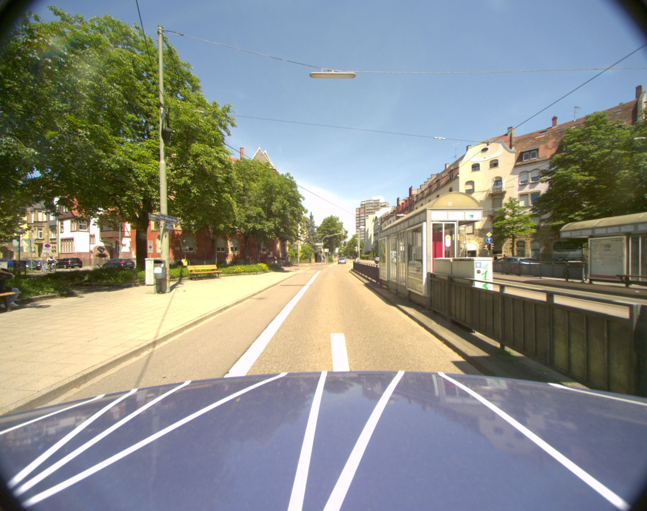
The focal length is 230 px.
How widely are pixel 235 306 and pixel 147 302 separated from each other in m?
3.02

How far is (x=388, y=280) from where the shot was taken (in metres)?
9.46

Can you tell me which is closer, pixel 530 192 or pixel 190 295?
pixel 190 295

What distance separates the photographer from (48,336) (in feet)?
14.6

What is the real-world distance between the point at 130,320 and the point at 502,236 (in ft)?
138

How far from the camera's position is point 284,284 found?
1430cm

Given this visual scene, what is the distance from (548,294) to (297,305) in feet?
34.2

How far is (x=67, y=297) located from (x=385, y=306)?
10466 mm

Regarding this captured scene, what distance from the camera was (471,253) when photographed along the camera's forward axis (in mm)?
38221

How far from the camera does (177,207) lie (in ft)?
53.9

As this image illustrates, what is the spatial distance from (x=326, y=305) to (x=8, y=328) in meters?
7.35

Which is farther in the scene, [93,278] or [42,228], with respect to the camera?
[42,228]

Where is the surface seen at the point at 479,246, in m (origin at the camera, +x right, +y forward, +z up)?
(25.57, 37.45, 1.88)

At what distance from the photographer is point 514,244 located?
104 feet

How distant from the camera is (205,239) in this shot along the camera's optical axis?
33.5 meters

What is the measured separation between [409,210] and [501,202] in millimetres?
28491

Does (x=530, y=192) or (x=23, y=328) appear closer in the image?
(x=23, y=328)

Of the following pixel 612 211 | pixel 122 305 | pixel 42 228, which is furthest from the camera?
pixel 42 228

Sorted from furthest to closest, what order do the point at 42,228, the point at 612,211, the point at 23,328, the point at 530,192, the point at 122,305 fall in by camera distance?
1. the point at 42,228
2. the point at 530,192
3. the point at 612,211
4. the point at 122,305
5. the point at 23,328

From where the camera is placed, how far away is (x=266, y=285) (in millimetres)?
12931

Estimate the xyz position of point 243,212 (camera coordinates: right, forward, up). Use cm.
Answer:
(-746, 2086, 413)

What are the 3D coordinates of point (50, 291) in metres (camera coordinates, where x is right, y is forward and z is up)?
(-8.79, 7.27, -1.06)

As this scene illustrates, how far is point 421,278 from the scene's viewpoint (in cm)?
583
